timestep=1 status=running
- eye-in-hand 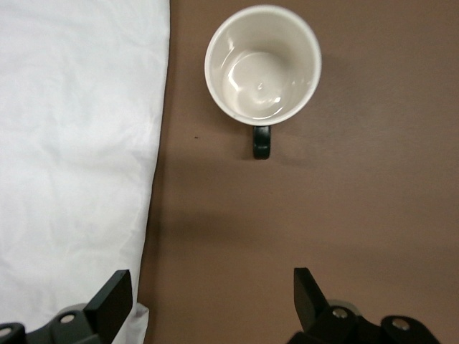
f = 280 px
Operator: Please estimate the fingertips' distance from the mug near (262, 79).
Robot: 0.216 meters
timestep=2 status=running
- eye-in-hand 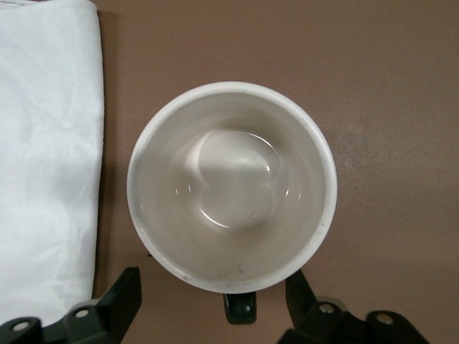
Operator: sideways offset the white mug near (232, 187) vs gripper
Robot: right 0.012 meters
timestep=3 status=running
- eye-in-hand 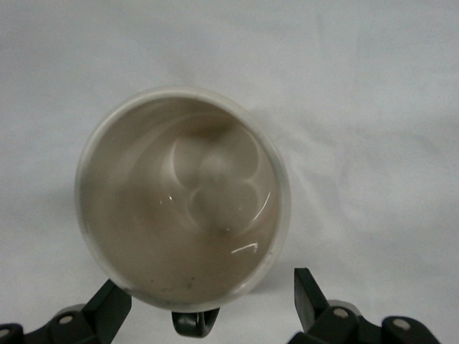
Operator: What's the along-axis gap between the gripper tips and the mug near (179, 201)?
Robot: 0.021 meters
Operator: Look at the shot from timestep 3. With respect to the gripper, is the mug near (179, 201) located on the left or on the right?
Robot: left
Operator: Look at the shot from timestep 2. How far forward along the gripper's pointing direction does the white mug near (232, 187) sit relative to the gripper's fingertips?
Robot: 0.042 meters
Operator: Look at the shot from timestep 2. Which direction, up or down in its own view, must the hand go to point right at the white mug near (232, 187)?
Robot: up
